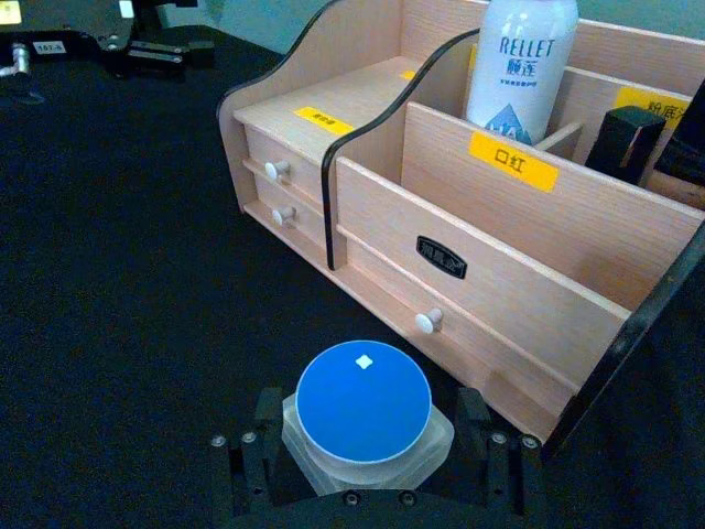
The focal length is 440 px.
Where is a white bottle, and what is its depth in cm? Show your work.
Location: (527, 35)
Endpoints: (478, 52), (562, 75)
Size in pixels = sqrt((562 - 478)**2 + (75 - 52)**2) = 87 px
Physical size ~ 4.2 cm
Distance from the camera = focal length * physical size / size in pixels = 440 * 4.2 / 87 = 21.2 cm
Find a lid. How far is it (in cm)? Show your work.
Location: (364, 393)
Endpoints: (296, 402), (431, 402)
Size in pixels = 431 - 296 = 135 px
Physical size ~ 5.2 cm
Distance from the camera = focal length * physical size / size in pixels = 440 * 5.2 / 135 = 16.9 cm
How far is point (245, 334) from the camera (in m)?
0.268
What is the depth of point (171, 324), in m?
0.276
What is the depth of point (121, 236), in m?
0.340
